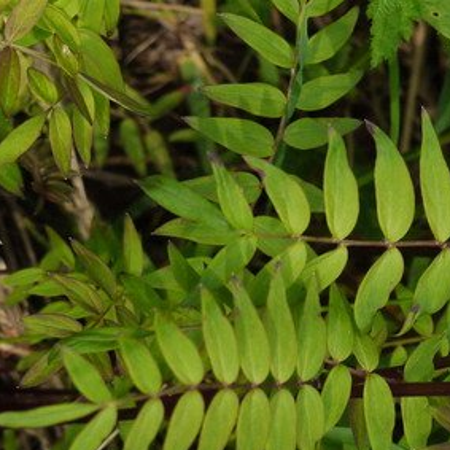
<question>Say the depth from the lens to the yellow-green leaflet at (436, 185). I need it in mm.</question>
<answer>It's 357 millimetres away.</answer>
